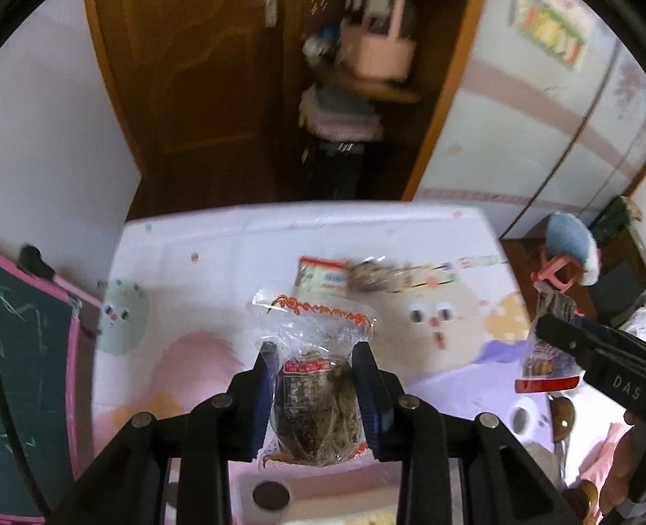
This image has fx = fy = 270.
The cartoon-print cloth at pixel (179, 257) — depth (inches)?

14.0

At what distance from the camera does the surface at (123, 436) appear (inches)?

1.9

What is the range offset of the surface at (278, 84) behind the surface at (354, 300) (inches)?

28.5

